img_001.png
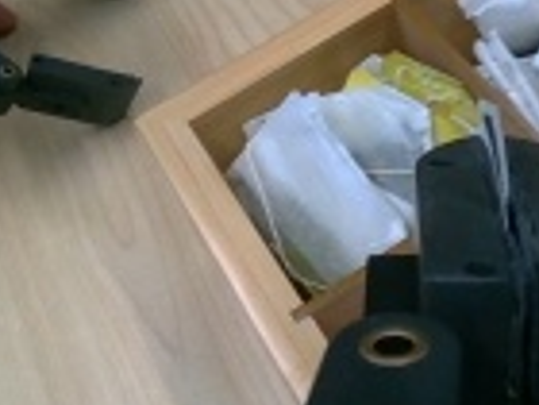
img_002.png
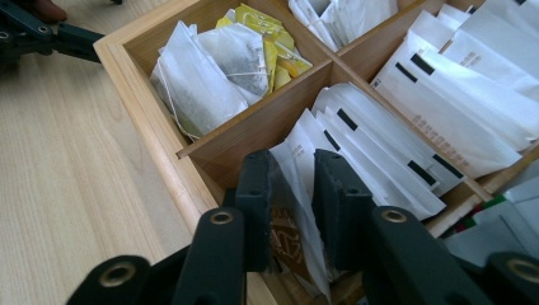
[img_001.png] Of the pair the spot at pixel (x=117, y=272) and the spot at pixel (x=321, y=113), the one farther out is the spot at pixel (x=117, y=272).
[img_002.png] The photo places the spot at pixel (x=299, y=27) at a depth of 0.120 meters.
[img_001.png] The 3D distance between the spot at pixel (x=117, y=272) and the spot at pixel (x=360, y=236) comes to 0.123 meters.
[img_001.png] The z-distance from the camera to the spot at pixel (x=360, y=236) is 0.206 meters.
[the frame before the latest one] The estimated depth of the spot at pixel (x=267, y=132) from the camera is 0.222 meters.
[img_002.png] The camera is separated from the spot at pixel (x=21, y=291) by 0.162 meters.
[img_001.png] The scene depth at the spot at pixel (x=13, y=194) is 0.338 meters.
